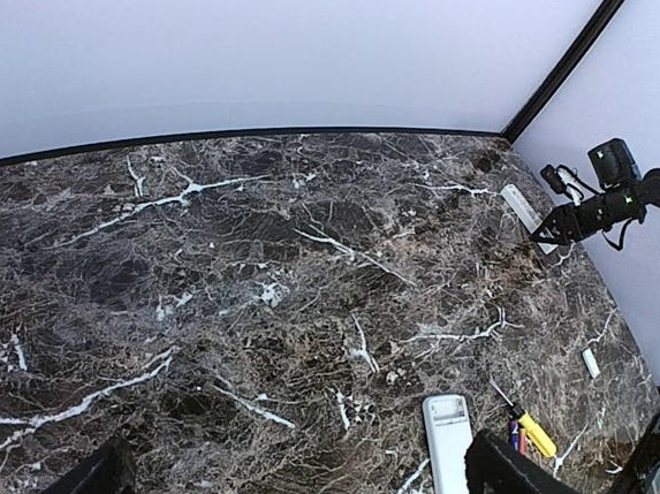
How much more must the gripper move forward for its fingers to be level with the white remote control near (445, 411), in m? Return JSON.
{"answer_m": 0.219}

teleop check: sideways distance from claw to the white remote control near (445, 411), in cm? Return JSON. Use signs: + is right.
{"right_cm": 16.1}

